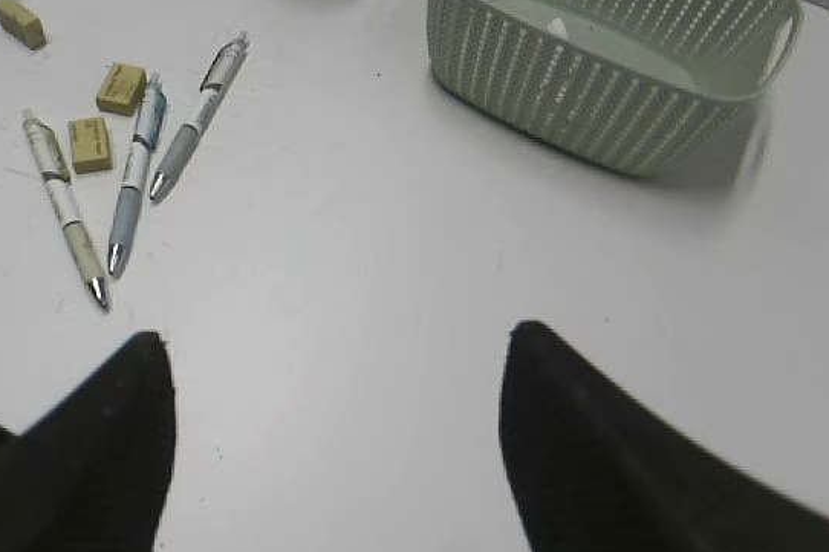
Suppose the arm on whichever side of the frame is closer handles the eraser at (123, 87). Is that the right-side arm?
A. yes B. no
B. no
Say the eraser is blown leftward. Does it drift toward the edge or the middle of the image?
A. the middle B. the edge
B. the edge
